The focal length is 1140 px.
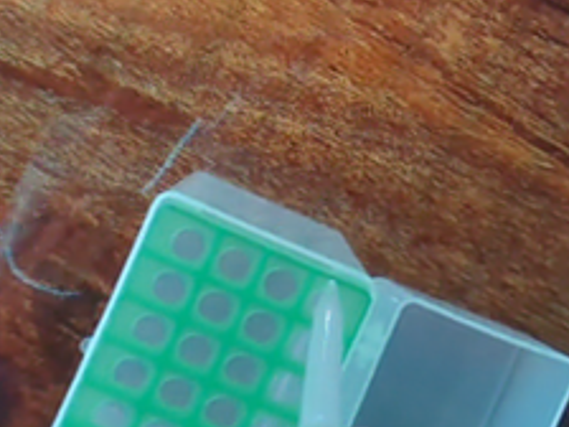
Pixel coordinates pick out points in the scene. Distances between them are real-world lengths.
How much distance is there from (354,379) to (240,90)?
16.9cm

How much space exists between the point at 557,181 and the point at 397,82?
9.0 cm

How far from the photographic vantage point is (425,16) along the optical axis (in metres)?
0.528

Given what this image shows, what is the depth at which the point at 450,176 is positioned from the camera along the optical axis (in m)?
0.538

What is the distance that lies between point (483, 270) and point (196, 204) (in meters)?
0.187

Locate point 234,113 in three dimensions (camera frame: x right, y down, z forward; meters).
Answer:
(-0.023, -0.047, 0.534)

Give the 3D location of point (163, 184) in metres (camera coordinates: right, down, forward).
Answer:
(-0.056, -0.014, 0.539)

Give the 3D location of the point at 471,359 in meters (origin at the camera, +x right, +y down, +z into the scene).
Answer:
(0.077, 0.060, 0.475)

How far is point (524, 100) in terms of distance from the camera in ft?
1.749

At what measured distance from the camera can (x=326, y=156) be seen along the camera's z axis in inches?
21.14

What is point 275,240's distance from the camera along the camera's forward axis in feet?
1.340

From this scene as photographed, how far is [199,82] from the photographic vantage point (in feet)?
1.747

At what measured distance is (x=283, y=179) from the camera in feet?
1.768

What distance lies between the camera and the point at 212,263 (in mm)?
407

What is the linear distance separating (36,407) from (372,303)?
21.4 centimetres

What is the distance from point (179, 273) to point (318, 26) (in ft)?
0.558

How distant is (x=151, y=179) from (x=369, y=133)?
0.104 meters

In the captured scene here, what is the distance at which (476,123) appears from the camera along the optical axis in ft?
1.754
